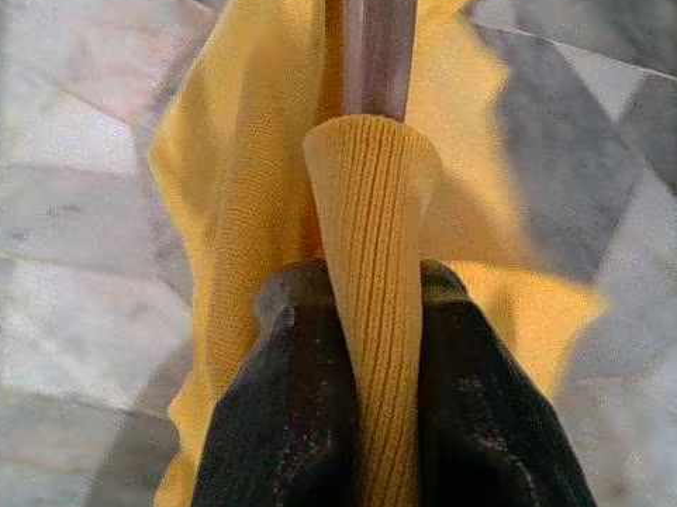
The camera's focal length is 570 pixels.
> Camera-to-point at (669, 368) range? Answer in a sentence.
Its depth is about 0.714 metres.
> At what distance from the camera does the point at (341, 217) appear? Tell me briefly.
Estimated at 0.072 metres.
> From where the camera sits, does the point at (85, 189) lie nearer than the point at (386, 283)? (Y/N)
N
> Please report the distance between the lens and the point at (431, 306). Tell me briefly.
Depth: 0.071 metres.
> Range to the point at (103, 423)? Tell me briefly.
0.634 metres, roughly.
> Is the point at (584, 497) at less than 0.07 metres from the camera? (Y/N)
Y
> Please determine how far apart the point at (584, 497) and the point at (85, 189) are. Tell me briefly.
About 0.737 metres, straight-line.
